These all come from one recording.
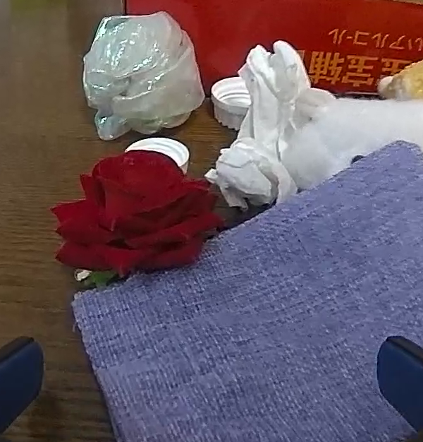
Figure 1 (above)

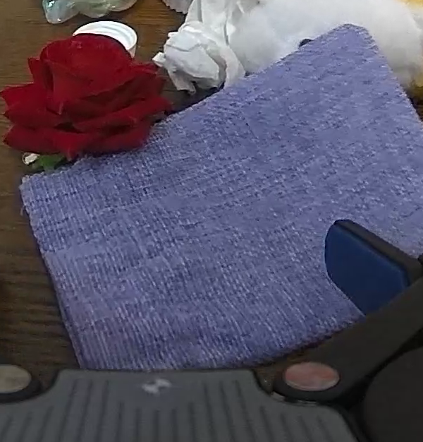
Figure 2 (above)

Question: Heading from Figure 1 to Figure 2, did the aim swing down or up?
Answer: down

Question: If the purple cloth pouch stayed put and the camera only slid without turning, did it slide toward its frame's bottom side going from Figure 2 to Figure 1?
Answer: no

